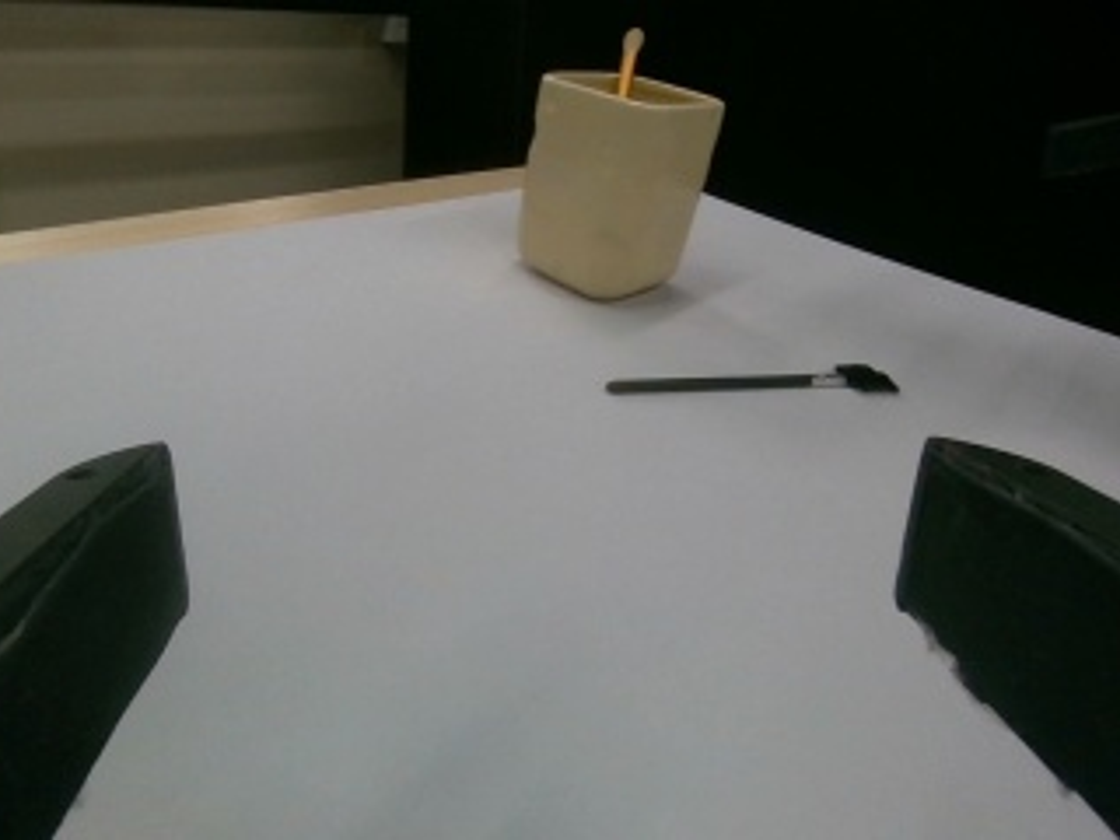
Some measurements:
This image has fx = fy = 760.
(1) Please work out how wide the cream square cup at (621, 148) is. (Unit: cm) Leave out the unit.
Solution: 9.9
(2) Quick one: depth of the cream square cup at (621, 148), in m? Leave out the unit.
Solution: 0.388
